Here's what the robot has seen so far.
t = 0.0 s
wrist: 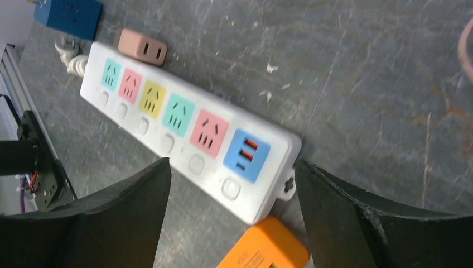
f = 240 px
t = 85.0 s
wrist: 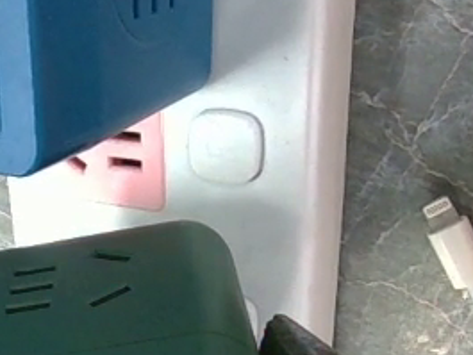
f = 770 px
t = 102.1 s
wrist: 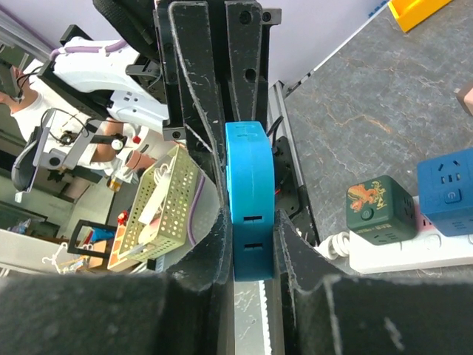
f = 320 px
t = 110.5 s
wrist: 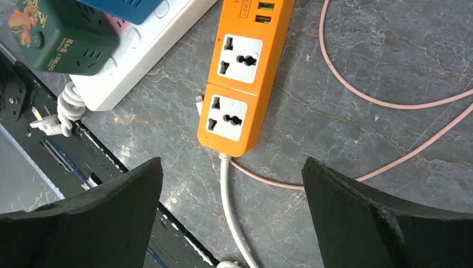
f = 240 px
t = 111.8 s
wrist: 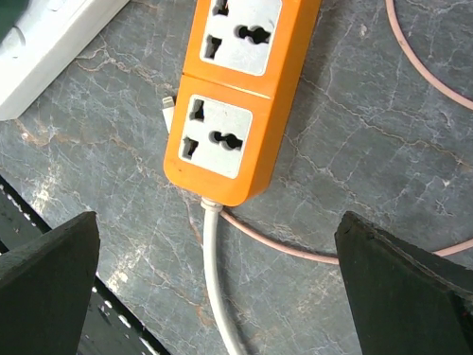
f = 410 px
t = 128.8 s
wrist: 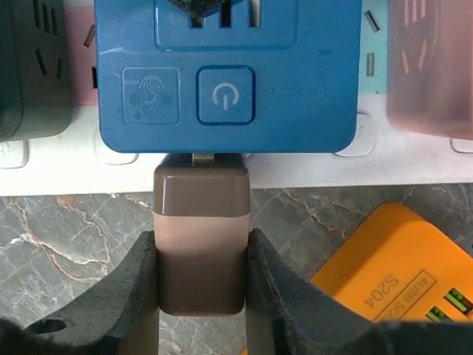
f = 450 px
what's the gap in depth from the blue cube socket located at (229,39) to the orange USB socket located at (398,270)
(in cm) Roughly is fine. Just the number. 7
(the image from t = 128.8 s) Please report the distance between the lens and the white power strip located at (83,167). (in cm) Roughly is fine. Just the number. 16
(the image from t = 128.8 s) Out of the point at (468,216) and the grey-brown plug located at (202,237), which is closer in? grey-brown plug located at (202,237)
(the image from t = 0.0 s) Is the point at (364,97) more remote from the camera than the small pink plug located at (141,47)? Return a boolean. False
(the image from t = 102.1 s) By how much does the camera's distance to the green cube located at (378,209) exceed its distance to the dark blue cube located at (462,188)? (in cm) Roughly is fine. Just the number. 6
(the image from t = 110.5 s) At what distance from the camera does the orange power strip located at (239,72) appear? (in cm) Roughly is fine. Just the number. 19
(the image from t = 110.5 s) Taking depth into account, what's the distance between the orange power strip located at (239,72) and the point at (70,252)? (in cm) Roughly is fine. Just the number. 16
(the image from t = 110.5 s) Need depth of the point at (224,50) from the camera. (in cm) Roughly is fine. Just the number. 20
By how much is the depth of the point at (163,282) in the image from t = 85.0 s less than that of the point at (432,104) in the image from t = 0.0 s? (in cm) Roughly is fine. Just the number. 3
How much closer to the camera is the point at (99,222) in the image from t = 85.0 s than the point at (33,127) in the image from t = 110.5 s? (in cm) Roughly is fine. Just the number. 14
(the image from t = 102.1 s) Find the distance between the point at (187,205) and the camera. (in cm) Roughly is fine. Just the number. 85
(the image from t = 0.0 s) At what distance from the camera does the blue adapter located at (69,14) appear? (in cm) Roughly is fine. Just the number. 33
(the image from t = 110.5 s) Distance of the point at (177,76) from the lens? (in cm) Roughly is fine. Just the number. 26
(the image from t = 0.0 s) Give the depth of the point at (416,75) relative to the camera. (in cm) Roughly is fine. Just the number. 16
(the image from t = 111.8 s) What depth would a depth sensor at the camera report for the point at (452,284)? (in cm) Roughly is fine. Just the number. 8
